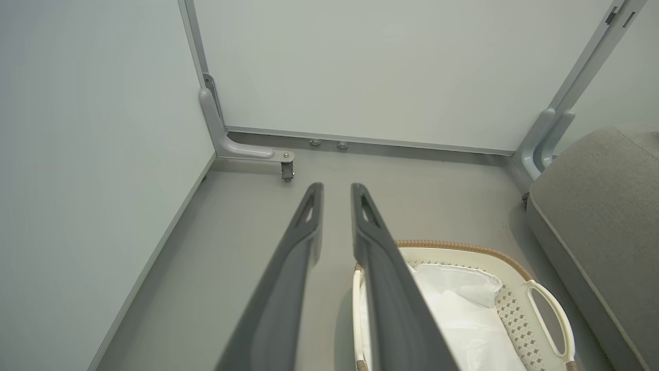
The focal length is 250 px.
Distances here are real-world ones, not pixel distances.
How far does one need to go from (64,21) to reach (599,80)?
108.4 cm

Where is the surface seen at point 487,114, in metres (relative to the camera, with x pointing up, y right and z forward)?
(0.181, 0.452, 0.712)

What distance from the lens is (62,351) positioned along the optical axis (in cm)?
27.3

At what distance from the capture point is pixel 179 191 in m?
0.516

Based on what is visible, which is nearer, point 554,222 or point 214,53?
point 554,222

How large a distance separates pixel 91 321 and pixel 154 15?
1.505 ft

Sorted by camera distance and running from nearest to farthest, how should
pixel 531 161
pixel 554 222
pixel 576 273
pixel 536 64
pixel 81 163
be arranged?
pixel 81 163, pixel 576 273, pixel 554 222, pixel 536 64, pixel 531 161

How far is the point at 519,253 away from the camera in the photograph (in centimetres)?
60.4

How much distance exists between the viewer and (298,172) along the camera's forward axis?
751 mm

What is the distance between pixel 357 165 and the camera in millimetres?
799

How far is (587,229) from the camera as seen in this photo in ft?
1.473

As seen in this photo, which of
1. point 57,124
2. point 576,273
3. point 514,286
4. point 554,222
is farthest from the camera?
point 554,222

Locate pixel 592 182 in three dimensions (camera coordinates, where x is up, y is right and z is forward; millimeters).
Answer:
(-9, 491, 449)

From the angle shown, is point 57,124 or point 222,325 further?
point 222,325

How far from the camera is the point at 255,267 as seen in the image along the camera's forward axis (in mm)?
532

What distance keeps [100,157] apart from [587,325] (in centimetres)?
90.8

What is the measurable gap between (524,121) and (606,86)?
0.221 m

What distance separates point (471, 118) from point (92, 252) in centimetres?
87.1

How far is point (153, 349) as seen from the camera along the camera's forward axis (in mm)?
411

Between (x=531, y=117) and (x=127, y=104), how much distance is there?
95.0cm

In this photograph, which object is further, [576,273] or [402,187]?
[402,187]

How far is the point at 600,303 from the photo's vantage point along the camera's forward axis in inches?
16.38

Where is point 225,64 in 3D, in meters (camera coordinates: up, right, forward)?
(0.288, -0.264, 0.635)
